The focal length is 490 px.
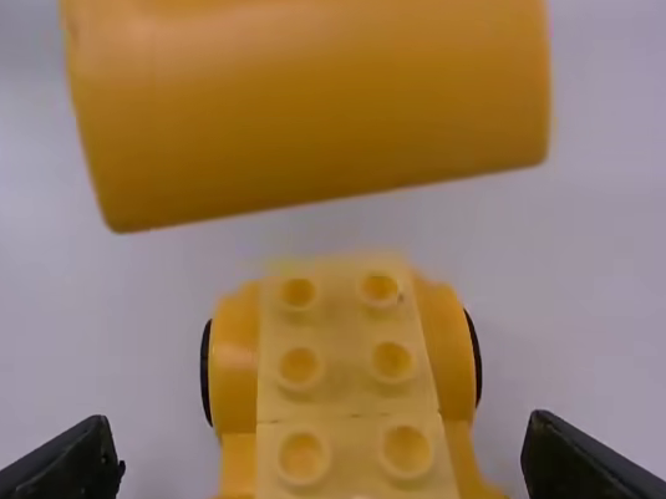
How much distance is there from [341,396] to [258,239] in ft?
0.299

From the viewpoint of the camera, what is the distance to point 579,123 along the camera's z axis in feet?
0.707

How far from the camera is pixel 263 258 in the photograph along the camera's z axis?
0.164 meters

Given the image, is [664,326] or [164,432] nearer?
[164,432]

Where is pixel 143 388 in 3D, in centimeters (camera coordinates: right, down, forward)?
(-5.2, 3.8, 13.2)

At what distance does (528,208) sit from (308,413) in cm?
12.8

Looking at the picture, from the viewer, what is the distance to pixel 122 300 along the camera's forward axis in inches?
6.01

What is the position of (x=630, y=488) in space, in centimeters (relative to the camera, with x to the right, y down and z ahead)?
(3.9, 3.1, 6.4)

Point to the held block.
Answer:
[304,82]

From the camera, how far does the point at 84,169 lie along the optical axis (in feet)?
0.657

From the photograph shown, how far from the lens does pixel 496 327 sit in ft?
0.475

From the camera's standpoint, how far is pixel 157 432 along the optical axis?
4.86 inches

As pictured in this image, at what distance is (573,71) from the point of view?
0.810ft

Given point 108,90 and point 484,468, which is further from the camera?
point 484,468

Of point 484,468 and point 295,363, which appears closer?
point 295,363

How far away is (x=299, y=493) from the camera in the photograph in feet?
0.248

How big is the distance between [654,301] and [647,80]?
14.3 centimetres
